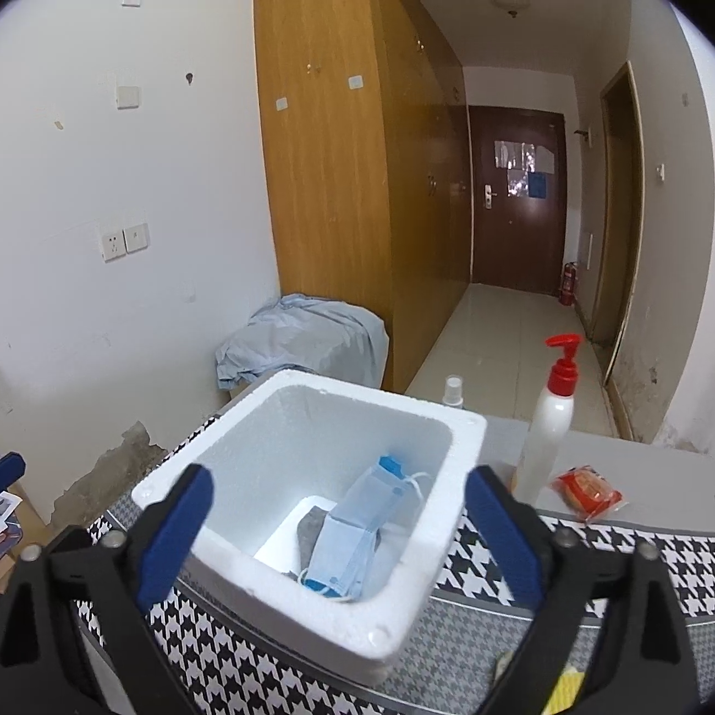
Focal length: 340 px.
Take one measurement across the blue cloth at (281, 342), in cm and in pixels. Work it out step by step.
Real size ~ 70.7 cm
Endpoints: (220, 344), (388, 339)
Apparent size = sqrt((388 - 220)**2 + (344 - 339)**2) = 168 px
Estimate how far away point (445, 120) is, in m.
1.780
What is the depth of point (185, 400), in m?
1.251
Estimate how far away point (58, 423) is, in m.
0.777
